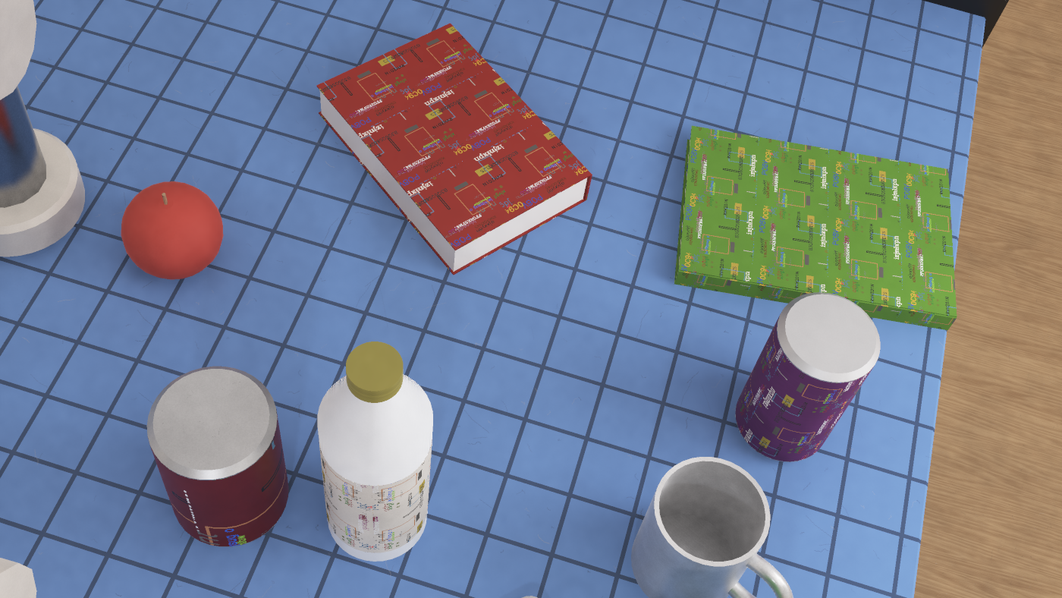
The can located at (806, 376) from the bottle located at (375, 454), distance?
[a] 27.3 centimeters [b] 38.8 centimeters

a

Depth to the book located at (816, 227), please.
[a] 47.0 centimeters [b] 96.4 centimeters

b

Would you say the bottle located at (375, 454) or the spot at (561, 399) is farther from the camera?
[a] the spot at (561, 399) [b] the bottle located at (375, 454)

a

How much farther off is the spot at (546, 193) than the can located at (806, 376)?
[a] 32.0 centimeters [b] 4.2 centimeters [c] 16.3 centimeters [d] 8.3 centimeters

c

distance from camera to the spot at (966, 262)?
[a] 45.2 centimeters [b] 22.6 centimeters [c] 90.3 centimeters [d] 180.5 centimeters

d

What's the camera's distance to the spot at (616, 201)?
[a] 68.0 centimeters [b] 98.2 centimeters [c] 141.7 centimeters

b

Identify the one closer to the camera: the spot at (36, 6) or the spot at (412, 486).
[a] the spot at (412, 486) [b] the spot at (36, 6)

a

